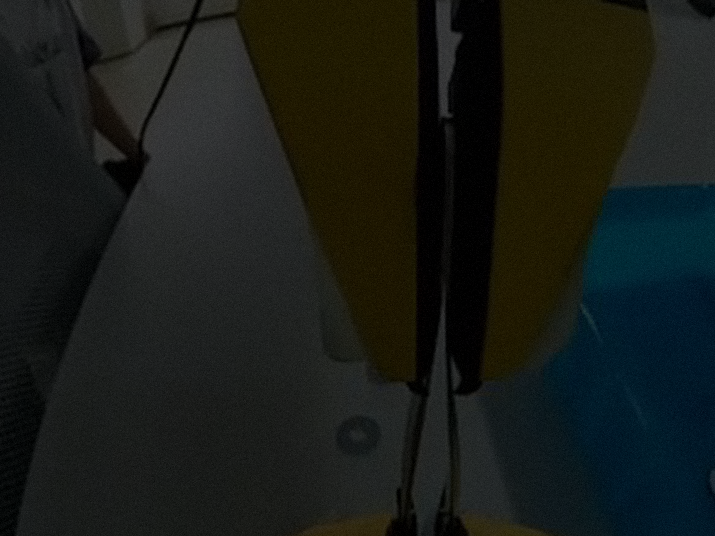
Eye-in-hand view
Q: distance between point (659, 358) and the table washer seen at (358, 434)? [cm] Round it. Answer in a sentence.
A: I get 13 centimetres.
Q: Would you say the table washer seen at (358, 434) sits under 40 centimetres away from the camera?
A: Yes
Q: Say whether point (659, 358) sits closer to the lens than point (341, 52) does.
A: No
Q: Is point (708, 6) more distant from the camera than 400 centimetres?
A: No
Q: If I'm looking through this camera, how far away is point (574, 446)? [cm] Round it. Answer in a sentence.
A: It's about 16 centimetres away.
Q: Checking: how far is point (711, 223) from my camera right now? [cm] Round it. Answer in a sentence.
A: The camera is 20 centimetres from point (711, 223).
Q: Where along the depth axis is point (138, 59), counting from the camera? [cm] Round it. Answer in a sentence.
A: The depth is 327 centimetres.
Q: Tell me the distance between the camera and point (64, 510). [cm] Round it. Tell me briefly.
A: Roughly 16 centimetres from the viewpoint.
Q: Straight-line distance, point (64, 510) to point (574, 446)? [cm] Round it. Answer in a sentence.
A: It comes to 19 centimetres.
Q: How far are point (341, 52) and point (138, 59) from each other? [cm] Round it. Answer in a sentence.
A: My estimate is 388 centimetres.
